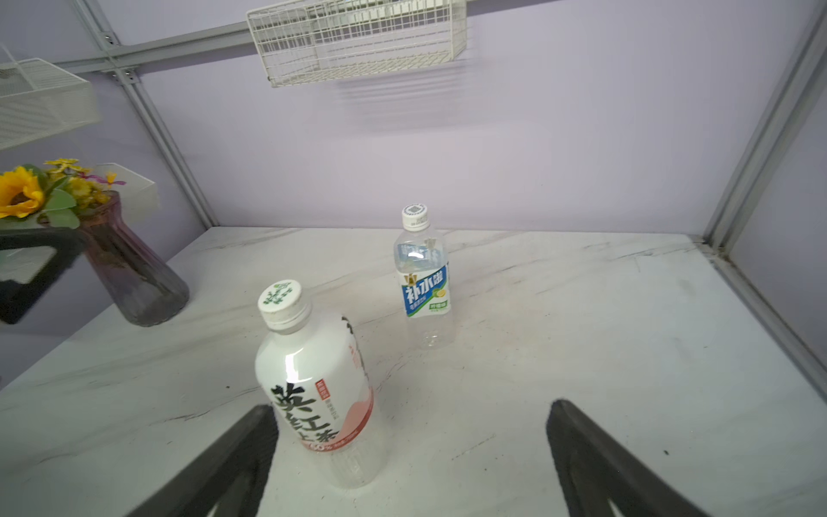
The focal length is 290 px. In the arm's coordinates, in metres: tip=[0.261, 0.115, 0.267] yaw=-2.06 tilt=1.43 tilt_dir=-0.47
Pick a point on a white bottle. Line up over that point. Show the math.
White bottle: pixel (313, 384)
Spot straight below the gripper: below the picture
Gap right in the picture ≈ -0.076 m
Gap up in the picture ≈ 0.064 m
Picture right, in the arm's axes = (cos(yaw), sin(yaw)) = (cos(-2.06), sin(-2.06)) = (-0.470, -0.883)
Picture up, in the arm's axes = (-sin(yaw), cos(yaw)) = (0.883, -0.470)
Move = gap right × picture right + gap up × picture up = -0.076 × (-0.470, -0.883) + 0.064 × (0.883, -0.470) = (0.092, 0.037) m
Goal = tip + move = (0.261, 0.115) + (0.092, 0.037) = (0.353, 0.152) m
Distance to move = √(0.092² + 0.037²) = 0.099 m
Lined up before moving (within 0.02 m)? 0.099 ≥ 0.02, so no
